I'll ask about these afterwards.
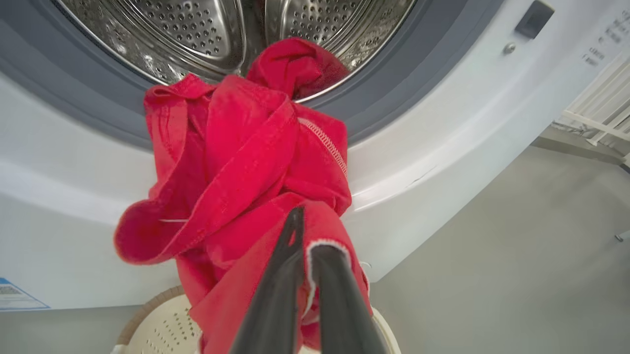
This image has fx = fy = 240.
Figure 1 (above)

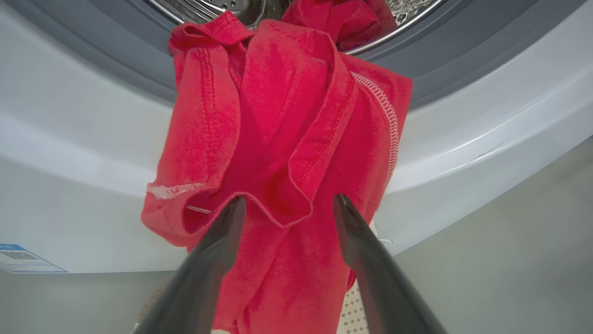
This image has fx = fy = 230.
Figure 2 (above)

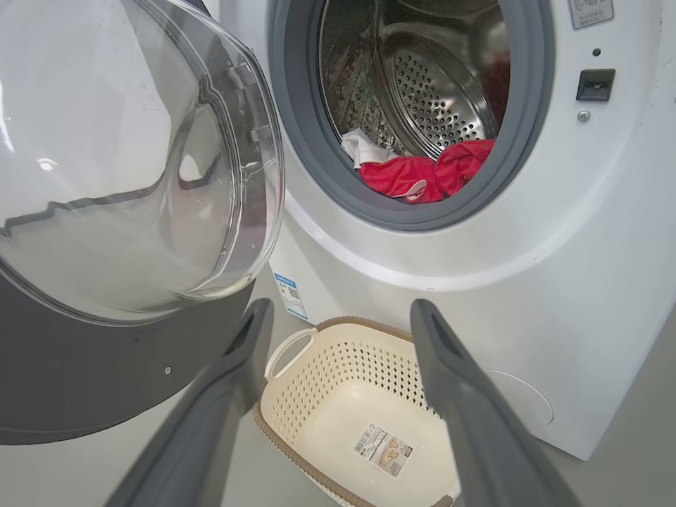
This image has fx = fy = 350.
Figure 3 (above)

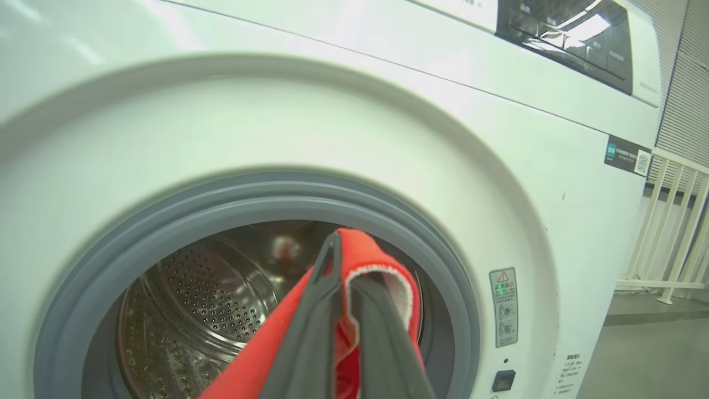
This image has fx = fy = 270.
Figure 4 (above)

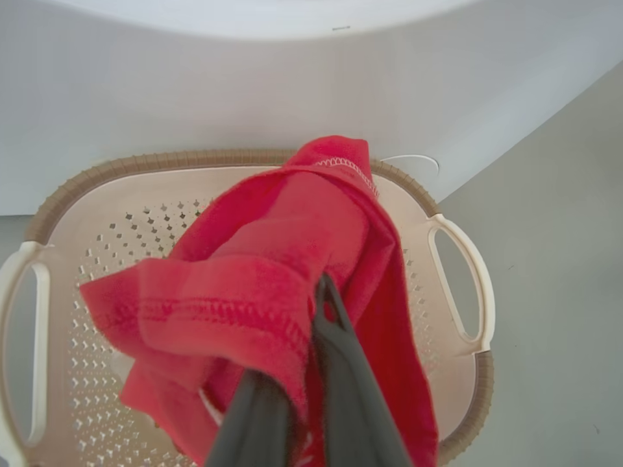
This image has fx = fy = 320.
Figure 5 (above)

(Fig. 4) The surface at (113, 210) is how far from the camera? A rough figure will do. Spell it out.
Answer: six inches
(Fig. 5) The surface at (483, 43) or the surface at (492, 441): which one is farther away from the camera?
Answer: the surface at (492, 441)
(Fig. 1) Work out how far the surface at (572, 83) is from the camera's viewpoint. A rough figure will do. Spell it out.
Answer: seven inches
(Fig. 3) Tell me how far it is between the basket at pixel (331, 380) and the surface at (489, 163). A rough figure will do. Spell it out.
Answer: seventeen inches
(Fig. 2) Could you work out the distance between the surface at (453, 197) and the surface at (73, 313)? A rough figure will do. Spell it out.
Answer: nineteen inches
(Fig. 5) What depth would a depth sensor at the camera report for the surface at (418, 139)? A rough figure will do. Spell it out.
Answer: ten inches
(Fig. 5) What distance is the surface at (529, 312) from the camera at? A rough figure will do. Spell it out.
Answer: eighteen inches
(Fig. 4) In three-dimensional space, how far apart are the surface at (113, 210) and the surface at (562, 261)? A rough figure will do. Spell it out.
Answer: twelve inches
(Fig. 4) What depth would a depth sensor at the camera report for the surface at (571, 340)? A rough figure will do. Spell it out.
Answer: nine inches
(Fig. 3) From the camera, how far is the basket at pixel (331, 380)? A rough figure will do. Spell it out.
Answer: twenty-four inches
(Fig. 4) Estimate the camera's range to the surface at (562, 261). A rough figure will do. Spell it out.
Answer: eight inches
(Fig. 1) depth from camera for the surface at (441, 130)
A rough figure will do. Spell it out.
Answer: nine inches
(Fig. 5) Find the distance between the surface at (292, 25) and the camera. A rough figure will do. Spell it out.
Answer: seven inches
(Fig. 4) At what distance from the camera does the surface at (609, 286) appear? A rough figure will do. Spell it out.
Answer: nine inches
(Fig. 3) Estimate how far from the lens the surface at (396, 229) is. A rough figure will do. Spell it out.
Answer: eighteen inches
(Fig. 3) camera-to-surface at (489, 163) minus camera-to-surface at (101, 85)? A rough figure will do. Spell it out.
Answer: five inches
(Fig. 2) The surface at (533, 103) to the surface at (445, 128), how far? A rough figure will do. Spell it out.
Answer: two inches
